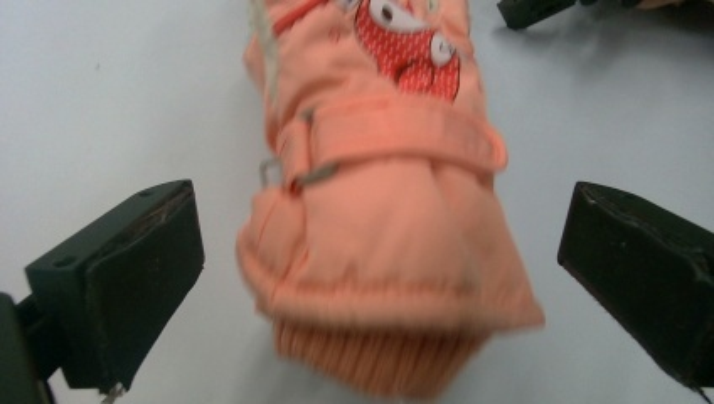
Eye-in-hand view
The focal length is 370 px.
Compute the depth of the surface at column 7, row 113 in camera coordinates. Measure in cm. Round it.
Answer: It's roughly 20 centimetres from the lens.
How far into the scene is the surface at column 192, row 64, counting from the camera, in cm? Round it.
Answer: 22 centimetres from the camera.
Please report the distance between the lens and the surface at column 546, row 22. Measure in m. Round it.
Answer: It's 0.26 metres away.
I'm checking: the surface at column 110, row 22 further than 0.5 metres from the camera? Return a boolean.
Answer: False
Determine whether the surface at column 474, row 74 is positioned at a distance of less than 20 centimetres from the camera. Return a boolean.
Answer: True
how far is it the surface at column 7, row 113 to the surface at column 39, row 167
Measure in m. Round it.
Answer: About 0.04 metres apart.
